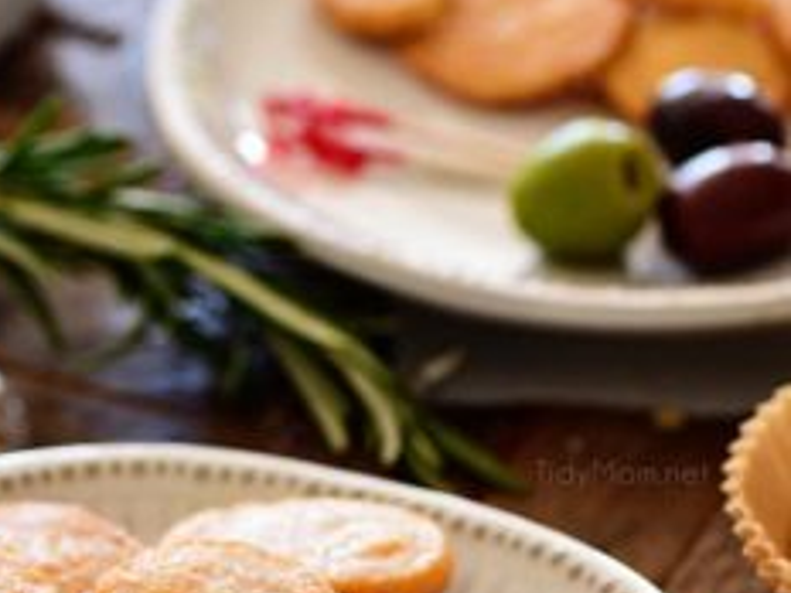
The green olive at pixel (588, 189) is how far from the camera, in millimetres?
834 mm
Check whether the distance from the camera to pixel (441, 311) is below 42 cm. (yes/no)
no
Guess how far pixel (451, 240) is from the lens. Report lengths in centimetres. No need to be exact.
86 cm
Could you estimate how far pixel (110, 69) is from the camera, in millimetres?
950 mm
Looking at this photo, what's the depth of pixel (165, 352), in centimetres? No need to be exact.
84 cm
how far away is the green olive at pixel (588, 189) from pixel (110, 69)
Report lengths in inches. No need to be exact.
6 in
